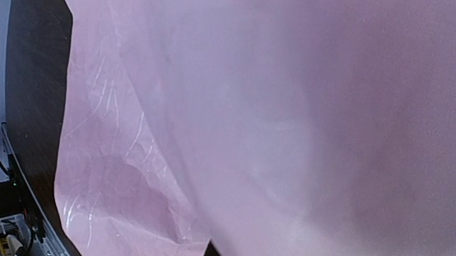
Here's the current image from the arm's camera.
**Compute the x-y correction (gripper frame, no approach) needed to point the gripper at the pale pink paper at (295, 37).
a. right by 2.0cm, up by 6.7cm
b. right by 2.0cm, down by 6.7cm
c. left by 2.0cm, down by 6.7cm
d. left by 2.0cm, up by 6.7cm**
a

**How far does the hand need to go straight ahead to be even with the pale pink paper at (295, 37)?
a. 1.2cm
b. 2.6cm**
b

